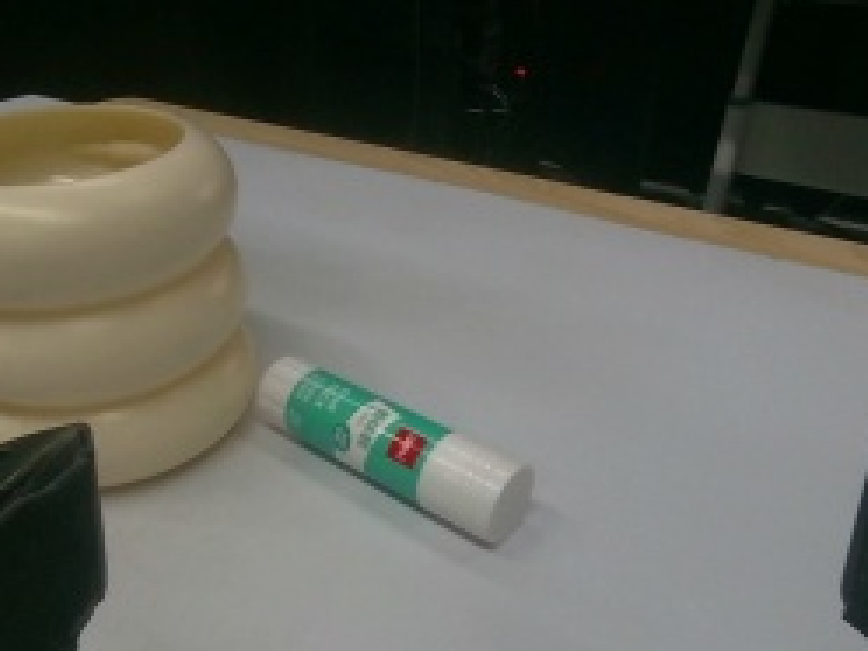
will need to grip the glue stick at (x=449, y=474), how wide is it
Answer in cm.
2.5
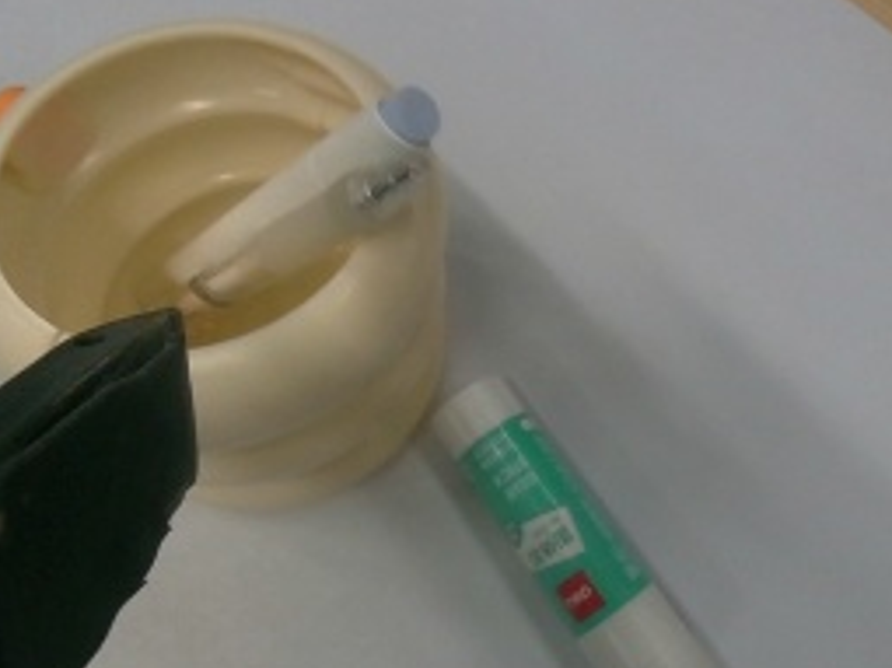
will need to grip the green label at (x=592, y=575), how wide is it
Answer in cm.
2.4
